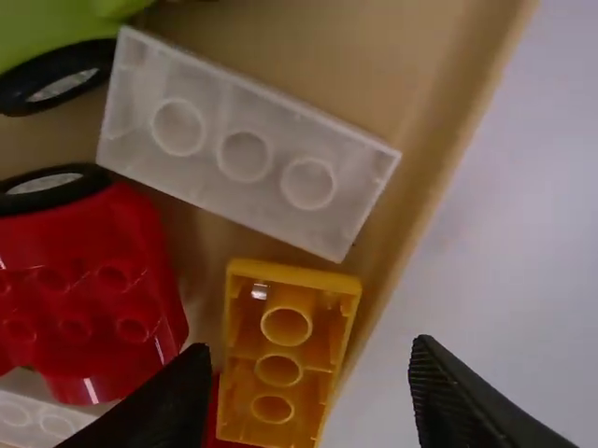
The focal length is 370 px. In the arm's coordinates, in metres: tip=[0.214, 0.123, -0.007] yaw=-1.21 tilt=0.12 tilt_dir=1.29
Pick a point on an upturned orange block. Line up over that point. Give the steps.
Upturned orange block: pixel (277, 371)
Where the gripper would land: (311, 343)
Offset right in the picture ≈ -0.010 m
Offset up in the picture ≈ -0.011 m
Picture right, in the arm's axes = (cos(yaw), sin(yaw)) = (cos(-1.21), sin(-1.21)) = (0.353, -0.936)
Picture up, in the arm's axes = (-sin(yaw), cos(yaw)) = (0.936, 0.353)
Move = offset right × picture right + offset up × picture up = -0.010 × (0.353, -0.936) + (-0.011) × (0.936, 0.353) = (-0.014, 0.005) m
Goal = tip + move = (0.214, 0.123) + (-0.014, 0.005) = (0.200, 0.128) m
Distance to move = √((-0.014)² + 0.005²) = 0.015 m
Lined up before moving (within 0.02 m)? 0.015 < 0.02, so yes
